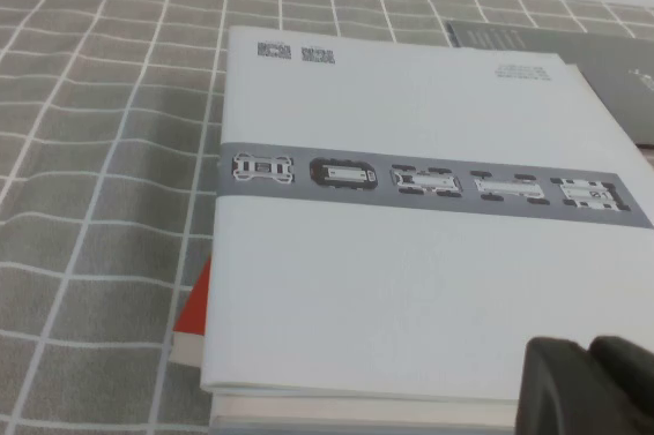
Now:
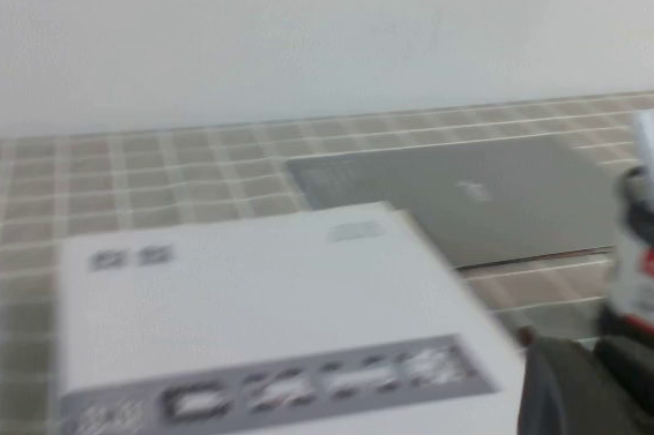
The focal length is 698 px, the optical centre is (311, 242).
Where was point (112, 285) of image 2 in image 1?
[273, 70]
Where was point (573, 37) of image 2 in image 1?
out of view
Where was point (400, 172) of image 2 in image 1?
[570, 51]
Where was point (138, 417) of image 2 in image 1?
[287, 172]
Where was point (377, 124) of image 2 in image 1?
[553, 4]
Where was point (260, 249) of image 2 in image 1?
[421, 70]
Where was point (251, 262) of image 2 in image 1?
[410, 78]
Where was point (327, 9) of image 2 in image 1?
out of view
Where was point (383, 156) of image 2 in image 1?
[554, 34]
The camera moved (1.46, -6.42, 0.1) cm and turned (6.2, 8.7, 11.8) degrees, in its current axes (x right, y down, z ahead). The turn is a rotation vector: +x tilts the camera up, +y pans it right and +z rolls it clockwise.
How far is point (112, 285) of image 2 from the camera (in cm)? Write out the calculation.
In image 1: (273, 70)
Lens distortion: small
Without the rotation = (273, 70) rotated by (-6.2, -8.7, -11.8) degrees = (140, 167)
Disparity in y = 167 - 285 = -118 px
Pixels from centre = 167 - 242 = -75 px
Depth = (focal length * move down - pixels from centre * move ahead) / disparity = (698 * (-6.42) - (-75) * 0.1) / (-118) = (-4481.16 - (-7.5)) / (-118) = -4473.66 / (-118) = 37.9 cm
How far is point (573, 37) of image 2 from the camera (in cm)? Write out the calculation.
In image 1: out of view, so can't triangulate
Depth: about 79.5 cm
